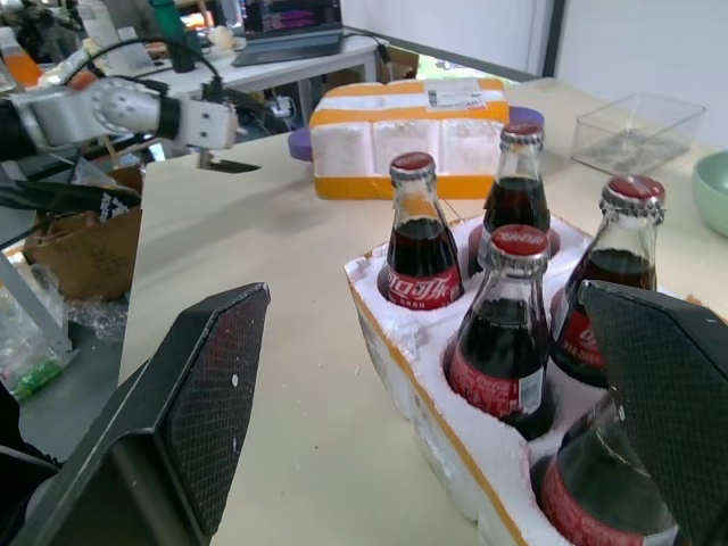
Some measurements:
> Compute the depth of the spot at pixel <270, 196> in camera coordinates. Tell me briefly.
Estimated at 0.623 m.
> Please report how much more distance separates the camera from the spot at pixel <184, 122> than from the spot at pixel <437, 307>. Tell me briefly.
It's 0.187 m deeper.
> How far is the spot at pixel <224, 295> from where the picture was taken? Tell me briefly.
Roughly 0.086 m.
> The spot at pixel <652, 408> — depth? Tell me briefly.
It's about 0.077 m away.
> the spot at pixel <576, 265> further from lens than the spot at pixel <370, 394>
Nope.
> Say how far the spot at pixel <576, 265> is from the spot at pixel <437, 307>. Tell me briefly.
They're about 0.084 m apart.
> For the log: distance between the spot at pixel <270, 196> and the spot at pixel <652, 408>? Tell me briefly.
Best guess: 0.587 m.
